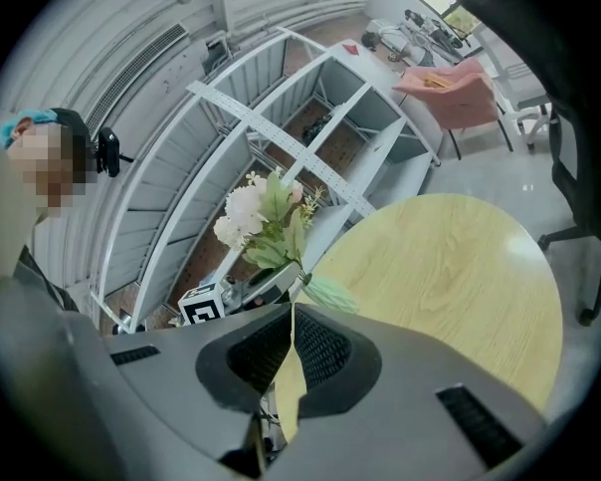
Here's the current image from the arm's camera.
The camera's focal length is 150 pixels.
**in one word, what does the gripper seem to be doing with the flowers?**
holding

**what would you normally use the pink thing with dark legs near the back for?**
it's a chair, so it's for sitting on.

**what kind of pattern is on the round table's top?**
a light wood grain

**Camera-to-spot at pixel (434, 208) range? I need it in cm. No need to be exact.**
Depth: 24 cm.

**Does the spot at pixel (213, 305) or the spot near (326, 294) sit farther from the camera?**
The farther one is the spot near (326, 294).

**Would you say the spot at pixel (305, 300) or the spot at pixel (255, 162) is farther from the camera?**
The spot at pixel (255, 162), I'd say.

